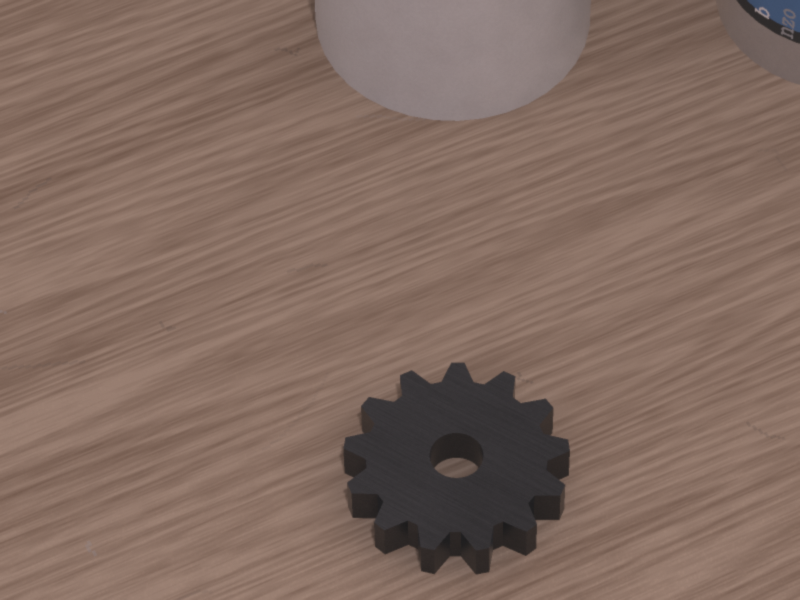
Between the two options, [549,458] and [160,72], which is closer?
[549,458]

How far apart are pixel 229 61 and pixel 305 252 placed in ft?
0.206

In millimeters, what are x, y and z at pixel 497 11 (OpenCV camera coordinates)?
(23, -68, 799)

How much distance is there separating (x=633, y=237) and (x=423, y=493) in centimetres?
9.4

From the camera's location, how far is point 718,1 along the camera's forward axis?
33.32 inches

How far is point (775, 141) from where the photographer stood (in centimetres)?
82.3

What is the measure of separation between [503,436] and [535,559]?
29mm

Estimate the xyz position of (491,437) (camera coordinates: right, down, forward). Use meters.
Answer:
(0.021, 0.031, 0.761)

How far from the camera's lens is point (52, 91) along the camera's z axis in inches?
32.91

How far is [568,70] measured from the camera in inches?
32.93

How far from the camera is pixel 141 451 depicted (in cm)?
77.2

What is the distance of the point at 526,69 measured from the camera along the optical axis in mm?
820

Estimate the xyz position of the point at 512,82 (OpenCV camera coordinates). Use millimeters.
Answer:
(27, -53, 822)

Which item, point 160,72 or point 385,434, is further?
point 160,72

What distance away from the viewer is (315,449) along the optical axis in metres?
0.772

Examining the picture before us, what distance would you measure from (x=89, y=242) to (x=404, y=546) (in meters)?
0.114

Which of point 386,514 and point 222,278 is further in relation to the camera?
point 222,278

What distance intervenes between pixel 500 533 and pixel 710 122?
133 mm

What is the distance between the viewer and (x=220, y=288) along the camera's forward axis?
2.623 feet

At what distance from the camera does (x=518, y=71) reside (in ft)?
2.688

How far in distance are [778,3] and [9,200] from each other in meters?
0.191
